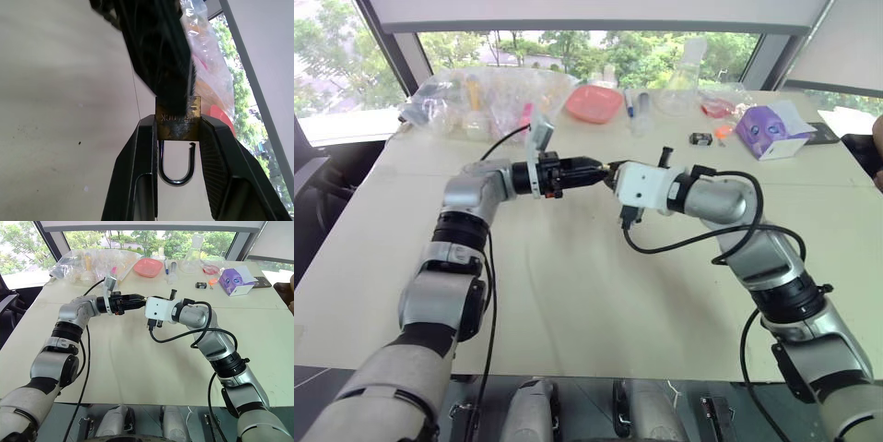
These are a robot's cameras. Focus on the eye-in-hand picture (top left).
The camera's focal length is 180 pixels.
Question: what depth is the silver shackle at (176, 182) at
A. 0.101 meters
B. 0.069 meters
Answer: A. 0.101 meters

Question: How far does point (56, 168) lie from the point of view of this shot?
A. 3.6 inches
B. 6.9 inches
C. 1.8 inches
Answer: B. 6.9 inches

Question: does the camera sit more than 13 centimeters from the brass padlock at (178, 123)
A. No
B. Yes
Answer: A. No

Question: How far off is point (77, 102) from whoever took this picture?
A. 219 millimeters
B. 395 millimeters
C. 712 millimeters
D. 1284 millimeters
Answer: A. 219 millimeters

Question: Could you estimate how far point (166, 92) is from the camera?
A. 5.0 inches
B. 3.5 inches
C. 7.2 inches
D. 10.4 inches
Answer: B. 3.5 inches

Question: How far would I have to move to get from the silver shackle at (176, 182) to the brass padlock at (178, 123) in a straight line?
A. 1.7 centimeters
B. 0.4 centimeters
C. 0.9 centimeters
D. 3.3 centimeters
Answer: D. 3.3 centimeters

